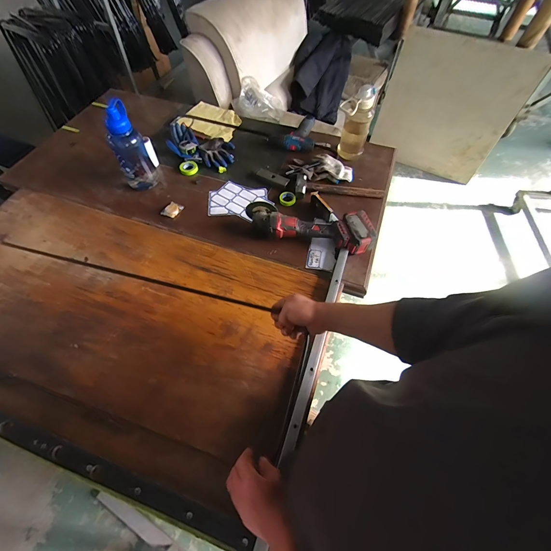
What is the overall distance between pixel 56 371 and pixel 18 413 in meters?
0.11

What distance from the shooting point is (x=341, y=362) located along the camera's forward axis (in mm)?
1441

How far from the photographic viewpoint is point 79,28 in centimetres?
173.7

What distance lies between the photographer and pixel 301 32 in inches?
81.93

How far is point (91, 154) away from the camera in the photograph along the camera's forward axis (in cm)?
115.3

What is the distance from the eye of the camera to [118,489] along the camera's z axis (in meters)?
0.57

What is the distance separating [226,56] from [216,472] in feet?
6.32

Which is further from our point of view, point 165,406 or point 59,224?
point 59,224

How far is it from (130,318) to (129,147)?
56.6cm

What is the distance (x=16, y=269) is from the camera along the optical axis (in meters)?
0.86

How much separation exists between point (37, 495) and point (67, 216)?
1167 mm

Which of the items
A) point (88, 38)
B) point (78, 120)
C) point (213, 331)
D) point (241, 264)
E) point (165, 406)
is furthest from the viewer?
point (88, 38)

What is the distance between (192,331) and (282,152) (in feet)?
2.60

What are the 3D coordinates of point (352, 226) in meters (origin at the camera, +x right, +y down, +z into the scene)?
(0.232, -0.148, 0.848)

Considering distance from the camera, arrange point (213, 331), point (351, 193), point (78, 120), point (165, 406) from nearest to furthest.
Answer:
1. point (165, 406)
2. point (213, 331)
3. point (351, 193)
4. point (78, 120)

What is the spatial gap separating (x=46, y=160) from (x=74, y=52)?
1076mm

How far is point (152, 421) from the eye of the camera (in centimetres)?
63.3

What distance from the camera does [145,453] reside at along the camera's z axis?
23.77 inches

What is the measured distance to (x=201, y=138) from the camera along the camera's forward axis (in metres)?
1.22

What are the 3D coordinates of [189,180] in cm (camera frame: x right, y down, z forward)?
(-32.2, -35.5, 106.1)

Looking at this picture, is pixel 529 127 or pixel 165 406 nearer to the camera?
pixel 165 406

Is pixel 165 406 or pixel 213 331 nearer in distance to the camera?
pixel 165 406

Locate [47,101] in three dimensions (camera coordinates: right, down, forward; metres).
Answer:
(-1.482, -1.128, 1.838)
